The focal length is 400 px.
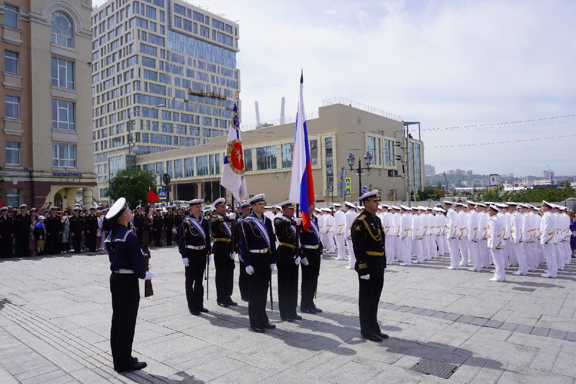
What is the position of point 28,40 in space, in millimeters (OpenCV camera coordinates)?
(-17735, -10312, 27625)

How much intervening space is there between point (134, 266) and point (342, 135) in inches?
1938

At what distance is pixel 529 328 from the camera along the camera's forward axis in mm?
6426

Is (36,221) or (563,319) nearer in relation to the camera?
(563,319)

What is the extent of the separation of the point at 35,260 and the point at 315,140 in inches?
1687

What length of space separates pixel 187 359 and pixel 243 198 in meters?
4.11

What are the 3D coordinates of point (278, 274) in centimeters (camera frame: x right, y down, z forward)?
(-17, 146, 712)

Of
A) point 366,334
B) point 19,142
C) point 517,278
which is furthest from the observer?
point 19,142

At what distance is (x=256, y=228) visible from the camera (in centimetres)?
675

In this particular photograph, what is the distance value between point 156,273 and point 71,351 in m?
6.70

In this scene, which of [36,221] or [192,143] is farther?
[192,143]

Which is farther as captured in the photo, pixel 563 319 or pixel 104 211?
pixel 104 211

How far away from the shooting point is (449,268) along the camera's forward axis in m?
12.7

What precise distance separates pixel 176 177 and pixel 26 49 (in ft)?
149

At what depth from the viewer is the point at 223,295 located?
8203 millimetres

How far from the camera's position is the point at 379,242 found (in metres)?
6.25

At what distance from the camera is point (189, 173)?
7031 cm

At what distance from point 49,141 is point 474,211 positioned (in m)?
27.9

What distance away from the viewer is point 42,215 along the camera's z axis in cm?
1853

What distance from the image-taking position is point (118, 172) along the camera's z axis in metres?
35.8

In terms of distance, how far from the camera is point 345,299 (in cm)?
855

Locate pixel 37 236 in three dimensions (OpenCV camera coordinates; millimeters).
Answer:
(-10579, 1878, 17094)

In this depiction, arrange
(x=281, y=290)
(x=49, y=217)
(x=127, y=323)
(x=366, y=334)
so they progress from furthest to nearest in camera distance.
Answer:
(x=49, y=217) > (x=281, y=290) > (x=366, y=334) > (x=127, y=323)
